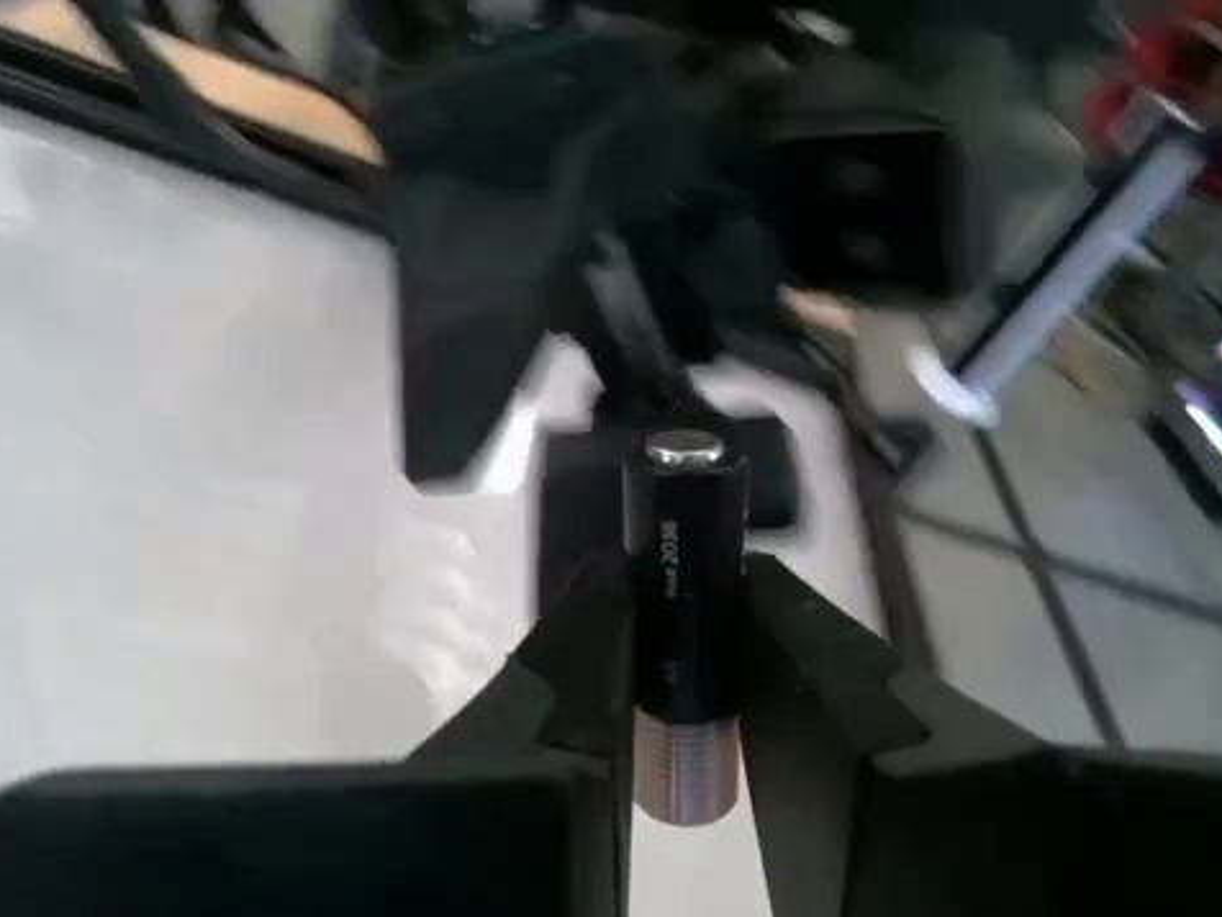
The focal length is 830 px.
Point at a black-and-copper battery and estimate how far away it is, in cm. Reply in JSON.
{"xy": [684, 466], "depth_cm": 9.0}
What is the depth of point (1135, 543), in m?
2.43
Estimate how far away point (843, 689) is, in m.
0.07
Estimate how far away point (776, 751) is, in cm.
7.5
